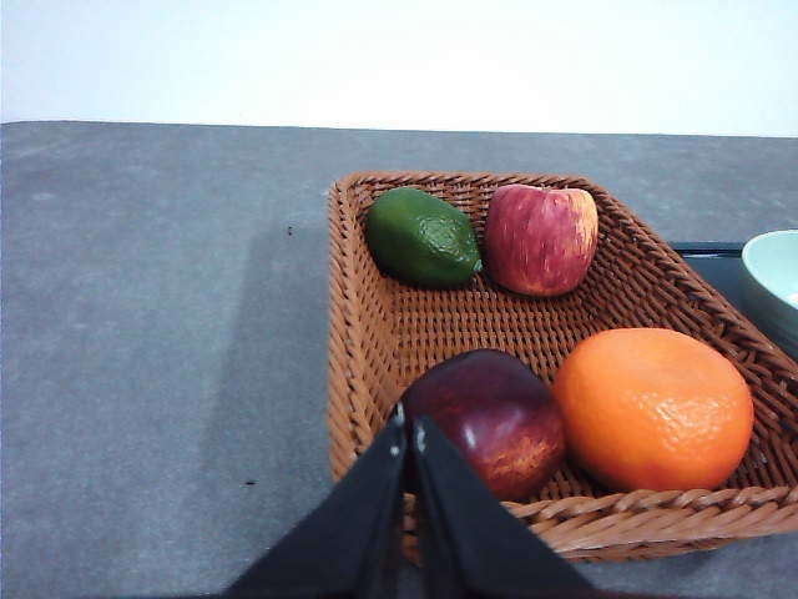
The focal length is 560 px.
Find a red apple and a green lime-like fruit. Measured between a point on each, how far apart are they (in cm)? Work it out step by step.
Red apple: at (541, 231), depth ≈ 33.4 cm
Green lime-like fruit: at (419, 237), depth ≈ 34.8 cm
Difference in the image plane ≈ 7.2 cm
Depth difference = 34.8 - 33.4 = 1.4 cm
Straight-line distance = sqrt(difference in the image plane^2 + depth difference^2) = sqrt(7.2^2 + 1.4^2) = 7.3 cm
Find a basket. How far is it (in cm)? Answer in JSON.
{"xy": [392, 330], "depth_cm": 33.2}
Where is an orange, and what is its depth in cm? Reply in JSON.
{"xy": [657, 408], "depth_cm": 21.2}
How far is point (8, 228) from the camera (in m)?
0.431
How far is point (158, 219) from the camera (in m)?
0.463
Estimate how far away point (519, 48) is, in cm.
68.2
